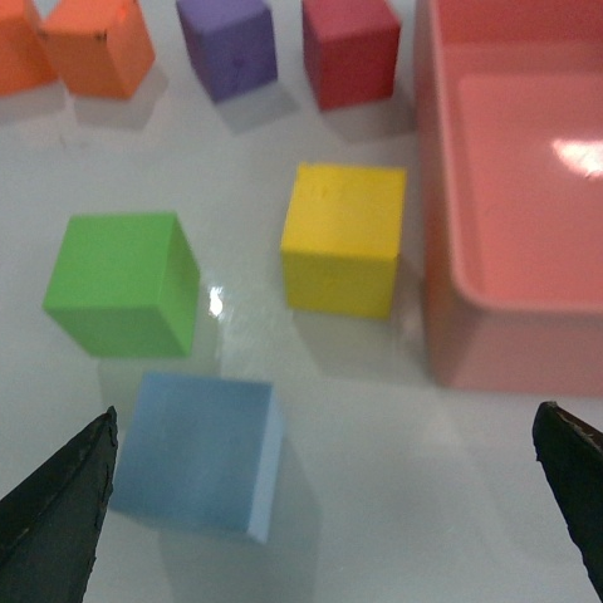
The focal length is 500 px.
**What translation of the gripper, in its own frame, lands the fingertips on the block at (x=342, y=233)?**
It's 32 mm right, 26 mm down and 166 mm forward in the gripper's frame.

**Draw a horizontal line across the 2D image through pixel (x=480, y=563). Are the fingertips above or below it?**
In the 2D image, the fingertips are above pixel (x=480, y=563).

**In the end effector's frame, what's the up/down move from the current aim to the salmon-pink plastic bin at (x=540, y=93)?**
Move 21 mm up.

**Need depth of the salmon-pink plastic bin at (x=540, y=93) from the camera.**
I'd estimate 381 mm.

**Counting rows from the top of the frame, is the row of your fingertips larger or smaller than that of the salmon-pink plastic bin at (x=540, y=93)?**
The row number is larger for the fingertips.

